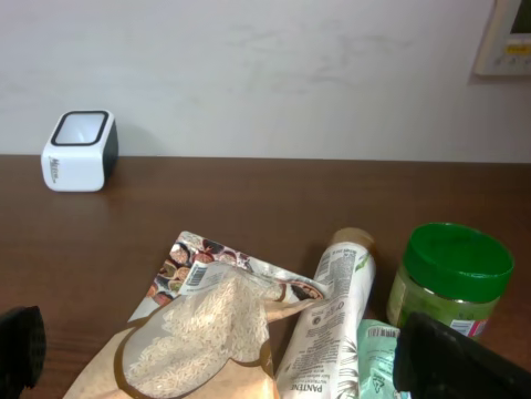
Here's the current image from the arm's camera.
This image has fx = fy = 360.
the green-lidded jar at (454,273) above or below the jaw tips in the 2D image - Above.
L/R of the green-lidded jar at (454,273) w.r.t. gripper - Right.
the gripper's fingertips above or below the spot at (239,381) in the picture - Above.
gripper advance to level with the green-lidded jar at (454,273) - 12.4 centimeters.
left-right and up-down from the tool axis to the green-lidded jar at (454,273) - Right by 15.9 centimeters, then down by 7.2 centimeters.
